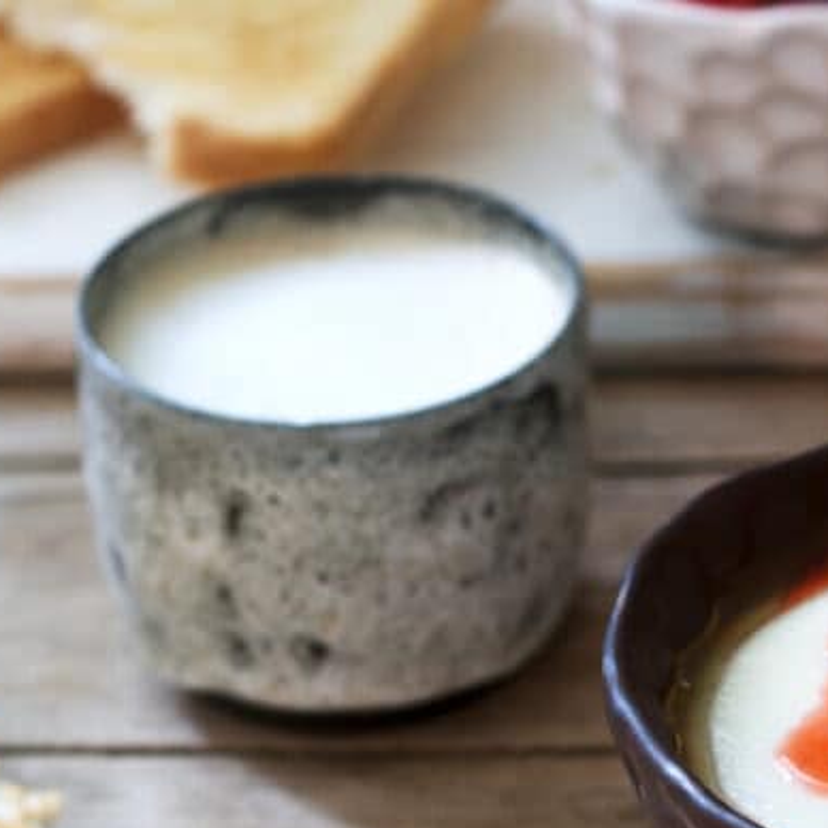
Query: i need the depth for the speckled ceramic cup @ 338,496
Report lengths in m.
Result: 0.536m
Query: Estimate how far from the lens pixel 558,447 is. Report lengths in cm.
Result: 56.0cm
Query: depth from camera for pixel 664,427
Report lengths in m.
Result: 0.653m
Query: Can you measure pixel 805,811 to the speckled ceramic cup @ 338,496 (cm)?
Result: 11.4cm
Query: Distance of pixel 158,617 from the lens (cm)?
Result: 55.5cm
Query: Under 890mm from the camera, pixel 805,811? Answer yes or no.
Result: Yes
